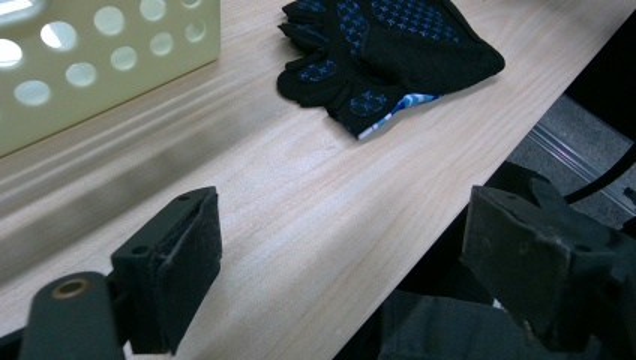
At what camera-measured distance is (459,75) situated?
6.73 inches

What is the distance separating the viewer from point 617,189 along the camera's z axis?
46.10 inches

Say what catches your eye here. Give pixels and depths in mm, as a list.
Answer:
- black glove (389, 51): 165 mm

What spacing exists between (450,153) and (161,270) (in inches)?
5.38

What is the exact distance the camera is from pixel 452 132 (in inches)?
6.44

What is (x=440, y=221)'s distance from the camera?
0.137 m

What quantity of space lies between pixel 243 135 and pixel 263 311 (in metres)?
0.070

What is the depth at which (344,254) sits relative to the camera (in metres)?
0.121

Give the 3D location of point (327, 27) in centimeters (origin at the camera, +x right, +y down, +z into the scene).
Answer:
(0.5, -8.1, 17.2)

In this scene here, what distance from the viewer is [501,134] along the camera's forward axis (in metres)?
0.171

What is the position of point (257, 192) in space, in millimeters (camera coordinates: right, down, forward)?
(-24, 5, 126)

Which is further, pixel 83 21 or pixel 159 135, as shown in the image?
pixel 159 135

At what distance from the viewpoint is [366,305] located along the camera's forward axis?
114 millimetres

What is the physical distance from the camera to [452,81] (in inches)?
6.61

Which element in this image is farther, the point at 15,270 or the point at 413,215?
the point at 413,215

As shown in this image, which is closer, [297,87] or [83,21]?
[83,21]

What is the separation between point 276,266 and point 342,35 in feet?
0.404

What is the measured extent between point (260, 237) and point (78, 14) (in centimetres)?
8.8
